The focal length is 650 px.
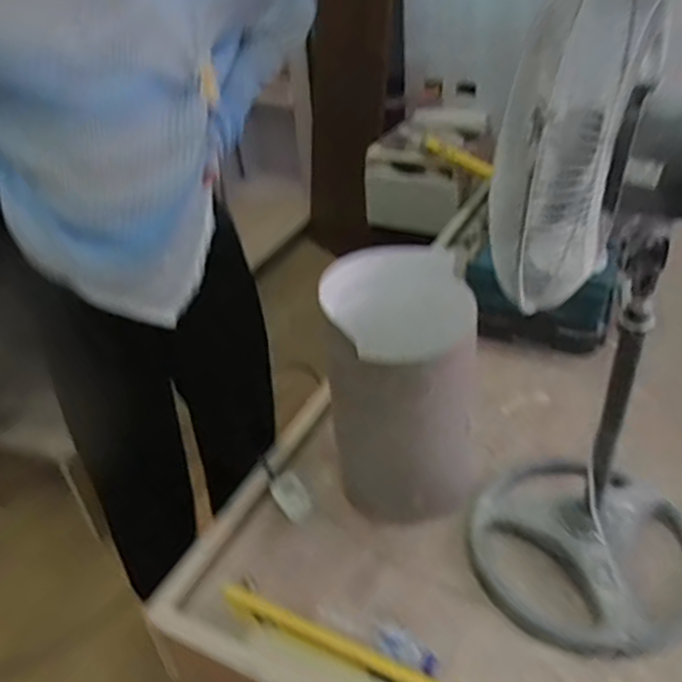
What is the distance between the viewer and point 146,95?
0.900 meters

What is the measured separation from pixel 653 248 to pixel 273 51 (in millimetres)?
675

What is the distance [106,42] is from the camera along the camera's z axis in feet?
2.848

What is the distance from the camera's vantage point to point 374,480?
1.086 meters

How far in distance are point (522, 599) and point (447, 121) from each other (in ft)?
5.886

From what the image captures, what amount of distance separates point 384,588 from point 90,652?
0.780 meters

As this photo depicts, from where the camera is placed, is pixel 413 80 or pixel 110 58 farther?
pixel 413 80

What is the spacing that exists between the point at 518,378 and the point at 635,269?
70.1cm

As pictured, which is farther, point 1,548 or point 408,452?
point 1,548

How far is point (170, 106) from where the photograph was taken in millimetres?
919

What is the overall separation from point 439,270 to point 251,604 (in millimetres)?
644

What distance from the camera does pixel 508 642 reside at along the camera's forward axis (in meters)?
1.046

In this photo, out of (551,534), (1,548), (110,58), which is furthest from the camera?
(1,548)

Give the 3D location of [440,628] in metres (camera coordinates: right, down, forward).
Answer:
(0.163, 0.469, 1.060)

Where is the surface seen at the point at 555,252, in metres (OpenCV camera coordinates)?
(0.325, -0.135, 0.984)

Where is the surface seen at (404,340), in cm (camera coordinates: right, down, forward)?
(10.6, -0.1, 108.8)

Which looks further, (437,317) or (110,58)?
(437,317)

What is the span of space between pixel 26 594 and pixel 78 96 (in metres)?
1.299

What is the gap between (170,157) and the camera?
0.940 m

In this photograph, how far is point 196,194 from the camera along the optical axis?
98.1 cm

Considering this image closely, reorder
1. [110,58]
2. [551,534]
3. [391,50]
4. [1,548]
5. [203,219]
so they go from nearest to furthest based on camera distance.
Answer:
[110,58] → [203,219] → [551,534] → [1,548] → [391,50]

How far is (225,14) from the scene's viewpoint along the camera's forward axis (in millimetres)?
974

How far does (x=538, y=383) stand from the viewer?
1503 mm
